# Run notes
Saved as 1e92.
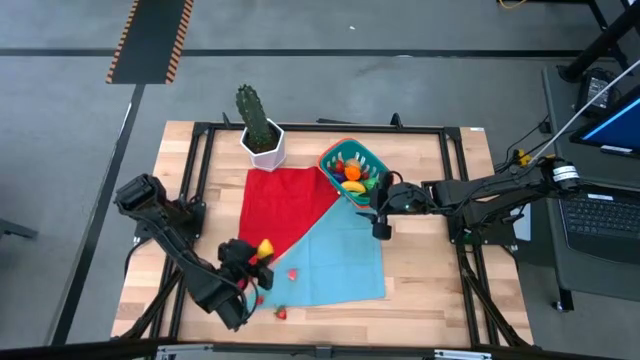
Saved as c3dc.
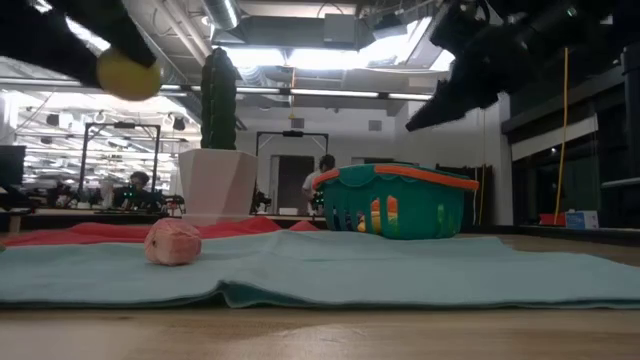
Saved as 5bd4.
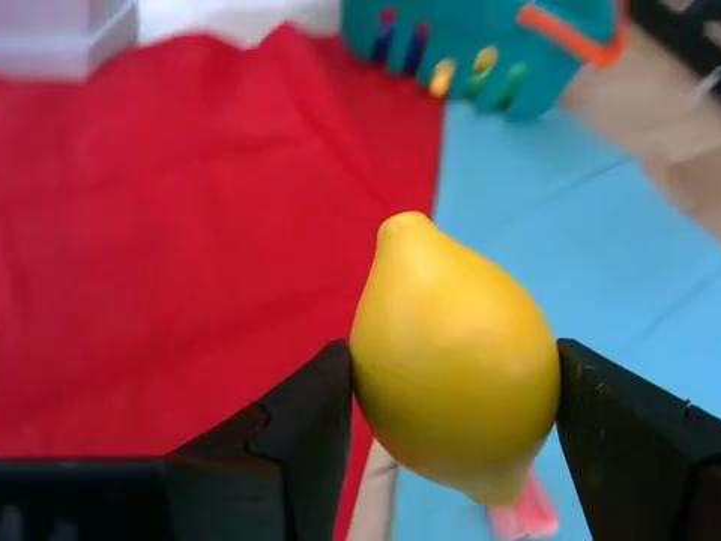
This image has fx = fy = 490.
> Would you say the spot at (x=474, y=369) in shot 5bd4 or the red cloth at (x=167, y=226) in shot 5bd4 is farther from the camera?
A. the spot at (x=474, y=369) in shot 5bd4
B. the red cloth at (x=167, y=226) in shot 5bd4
B
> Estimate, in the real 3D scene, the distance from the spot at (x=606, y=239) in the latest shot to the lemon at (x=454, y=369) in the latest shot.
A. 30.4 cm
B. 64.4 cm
A
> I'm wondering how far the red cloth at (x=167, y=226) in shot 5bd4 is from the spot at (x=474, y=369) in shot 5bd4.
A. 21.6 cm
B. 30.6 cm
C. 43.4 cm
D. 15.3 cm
A
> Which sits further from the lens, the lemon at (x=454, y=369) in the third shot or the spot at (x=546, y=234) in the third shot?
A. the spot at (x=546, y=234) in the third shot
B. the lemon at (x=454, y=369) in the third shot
A
